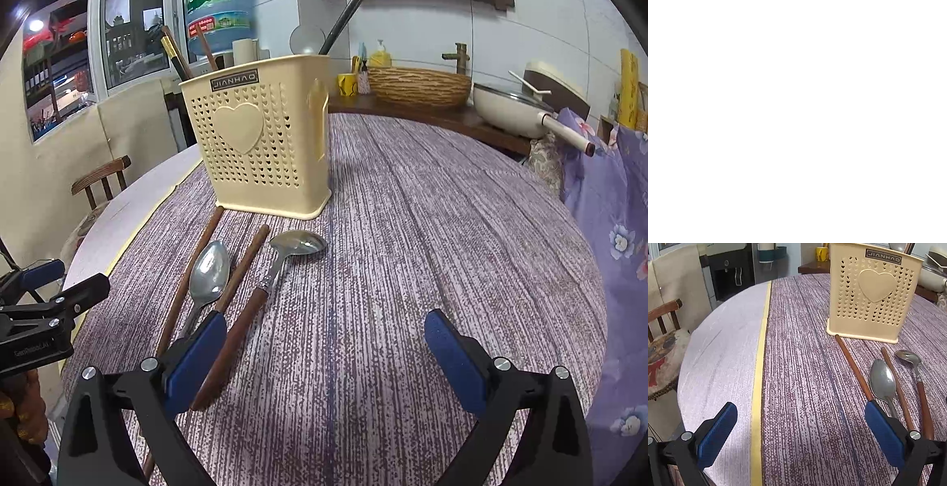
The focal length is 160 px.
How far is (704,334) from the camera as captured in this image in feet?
0.934

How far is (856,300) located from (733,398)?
0.703 ft

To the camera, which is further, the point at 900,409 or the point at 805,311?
the point at 805,311

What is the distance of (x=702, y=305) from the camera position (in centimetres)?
79.4

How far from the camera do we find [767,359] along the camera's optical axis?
226 mm

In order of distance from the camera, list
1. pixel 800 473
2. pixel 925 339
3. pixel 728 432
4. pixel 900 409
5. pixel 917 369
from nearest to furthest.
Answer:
1. pixel 728 432
2. pixel 800 473
3. pixel 900 409
4. pixel 917 369
5. pixel 925 339

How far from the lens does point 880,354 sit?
8.83 inches

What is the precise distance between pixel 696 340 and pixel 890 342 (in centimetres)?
36.5

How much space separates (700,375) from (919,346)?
0.376 metres

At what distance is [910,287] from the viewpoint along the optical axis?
0.168m

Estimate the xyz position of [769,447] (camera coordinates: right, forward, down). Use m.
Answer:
(-0.027, 0.138, 0.079)

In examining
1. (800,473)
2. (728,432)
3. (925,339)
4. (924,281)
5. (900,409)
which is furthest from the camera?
(924,281)

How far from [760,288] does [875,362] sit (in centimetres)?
42.5

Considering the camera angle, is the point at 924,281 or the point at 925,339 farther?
the point at 924,281

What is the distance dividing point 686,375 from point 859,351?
0.273m

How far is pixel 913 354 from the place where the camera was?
8.16 inches

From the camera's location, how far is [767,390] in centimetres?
18.6

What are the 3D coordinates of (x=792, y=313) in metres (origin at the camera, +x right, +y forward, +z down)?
(-0.011, 0.323, -0.106)

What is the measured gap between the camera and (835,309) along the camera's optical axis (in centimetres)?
23.0

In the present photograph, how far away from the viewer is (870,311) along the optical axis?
0.217 m

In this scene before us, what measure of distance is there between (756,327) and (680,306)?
0.482 meters

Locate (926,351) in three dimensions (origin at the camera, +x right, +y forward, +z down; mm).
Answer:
(241, 226, -22)

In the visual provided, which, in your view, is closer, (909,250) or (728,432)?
(728,432)
